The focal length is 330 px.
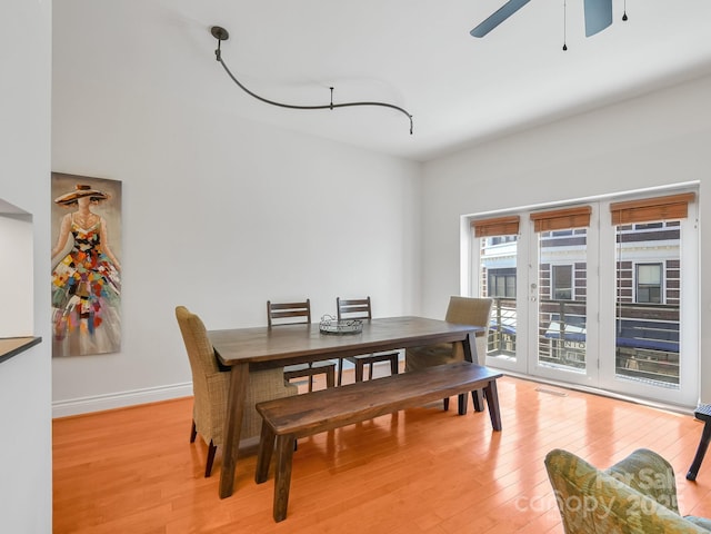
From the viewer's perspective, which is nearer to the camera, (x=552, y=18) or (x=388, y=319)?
(x=552, y=18)

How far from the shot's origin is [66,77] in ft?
9.04

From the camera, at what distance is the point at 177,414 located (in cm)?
287

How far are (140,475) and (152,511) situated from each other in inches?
15.3

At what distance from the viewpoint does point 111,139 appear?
9.68 feet

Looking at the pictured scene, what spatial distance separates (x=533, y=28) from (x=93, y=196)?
361 centimetres

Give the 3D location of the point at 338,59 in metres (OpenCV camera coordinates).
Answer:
(-0.13, -1.58, 2.53)

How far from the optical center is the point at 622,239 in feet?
10.9

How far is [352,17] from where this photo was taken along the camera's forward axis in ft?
6.95

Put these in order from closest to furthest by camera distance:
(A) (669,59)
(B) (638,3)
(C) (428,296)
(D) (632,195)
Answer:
1. (B) (638,3)
2. (A) (669,59)
3. (D) (632,195)
4. (C) (428,296)

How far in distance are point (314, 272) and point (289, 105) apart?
1819 millimetres

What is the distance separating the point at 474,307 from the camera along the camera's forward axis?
3383 millimetres

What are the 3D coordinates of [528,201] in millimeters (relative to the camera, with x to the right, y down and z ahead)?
(1996, -751, 3850)

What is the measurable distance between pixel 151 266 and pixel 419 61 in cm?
292

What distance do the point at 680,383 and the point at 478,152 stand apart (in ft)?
10.4

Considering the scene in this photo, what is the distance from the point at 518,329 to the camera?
160 inches

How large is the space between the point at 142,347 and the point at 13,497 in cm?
233

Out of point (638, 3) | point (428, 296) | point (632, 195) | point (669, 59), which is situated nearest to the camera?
point (638, 3)

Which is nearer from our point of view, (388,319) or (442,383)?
(442,383)

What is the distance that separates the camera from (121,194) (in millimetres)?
2979

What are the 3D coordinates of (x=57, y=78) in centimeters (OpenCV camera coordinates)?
(-244, -154, 273)

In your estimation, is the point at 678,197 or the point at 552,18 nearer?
the point at 552,18

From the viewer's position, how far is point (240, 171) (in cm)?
357
